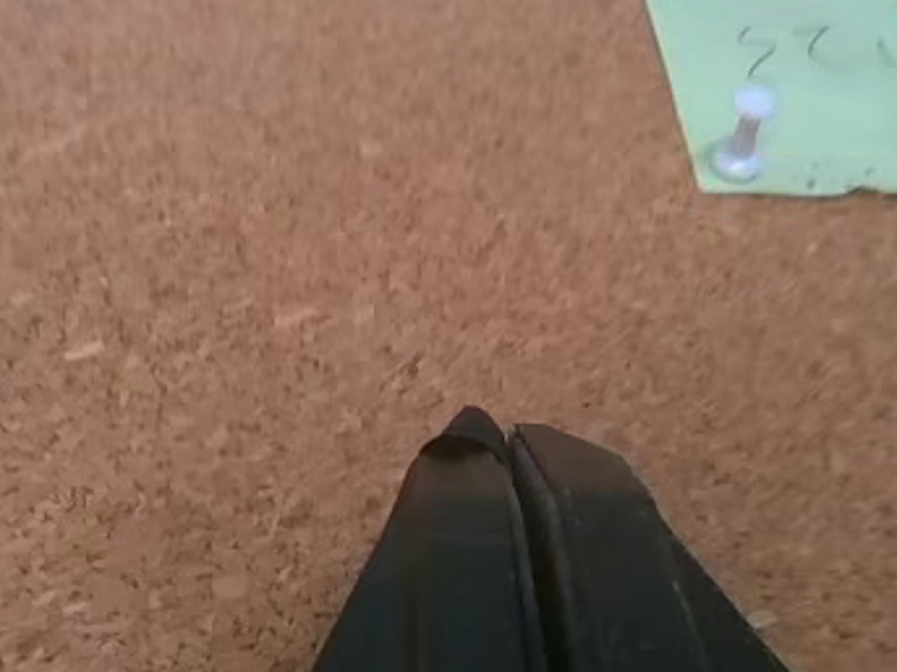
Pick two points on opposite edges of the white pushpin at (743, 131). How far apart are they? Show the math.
Real span ~ 1.4 cm
Endpoints: (733, 178), (754, 83)
Span in pixels = sqrt((754 - 733)**2 + (178 - 83)**2) = 97 px
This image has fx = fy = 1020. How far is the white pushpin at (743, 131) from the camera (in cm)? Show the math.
Depth = focal length * real span / span in pixels = 1020 * 1.4 / 97 = 14.7 cm
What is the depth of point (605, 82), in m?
0.166
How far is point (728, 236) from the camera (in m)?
0.143
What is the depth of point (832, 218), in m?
0.148
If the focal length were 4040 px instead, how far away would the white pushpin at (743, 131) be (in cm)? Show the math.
Depth = focal length * real span / span in pixels = 4040 * 1.4 / 97 = 58.3 cm
